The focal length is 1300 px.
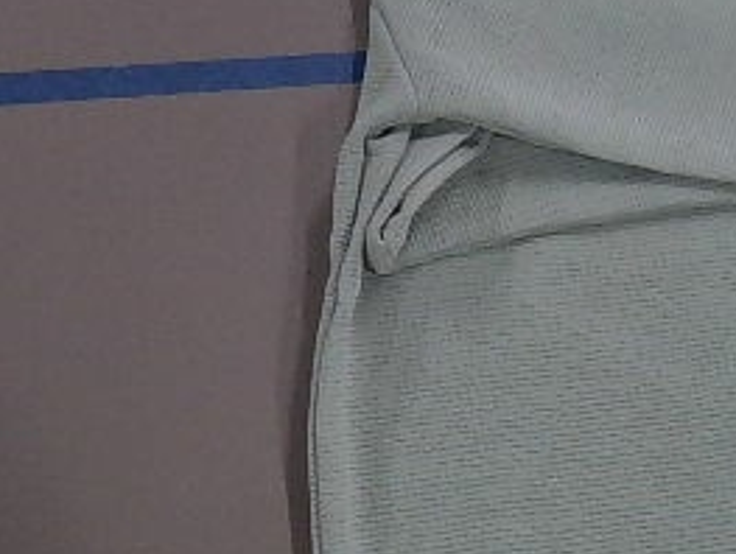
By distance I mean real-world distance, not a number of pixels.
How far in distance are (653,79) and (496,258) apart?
7.6 cm

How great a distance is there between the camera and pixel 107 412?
1.203 ft

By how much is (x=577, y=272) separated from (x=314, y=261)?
7.8cm

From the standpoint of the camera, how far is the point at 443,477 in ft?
1.21

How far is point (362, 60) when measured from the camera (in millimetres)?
403

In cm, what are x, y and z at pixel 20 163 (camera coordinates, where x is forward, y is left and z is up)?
(38.6, 9.9, 3.2)

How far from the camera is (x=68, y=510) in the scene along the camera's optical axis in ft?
1.18

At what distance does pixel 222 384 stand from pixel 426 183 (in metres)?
0.08

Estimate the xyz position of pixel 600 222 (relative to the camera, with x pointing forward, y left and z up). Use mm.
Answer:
(392, -70, 16)

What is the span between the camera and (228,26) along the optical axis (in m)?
0.40

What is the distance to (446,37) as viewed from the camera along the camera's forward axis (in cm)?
39.9

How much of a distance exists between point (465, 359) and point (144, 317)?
93 mm

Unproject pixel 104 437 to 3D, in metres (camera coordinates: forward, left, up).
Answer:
(0.365, 0.073, -0.045)

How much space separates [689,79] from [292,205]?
0.422 ft

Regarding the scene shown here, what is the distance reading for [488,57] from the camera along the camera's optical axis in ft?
1.30

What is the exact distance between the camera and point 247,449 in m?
0.37

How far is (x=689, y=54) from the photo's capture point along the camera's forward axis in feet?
1.33

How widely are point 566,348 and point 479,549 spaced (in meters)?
0.07
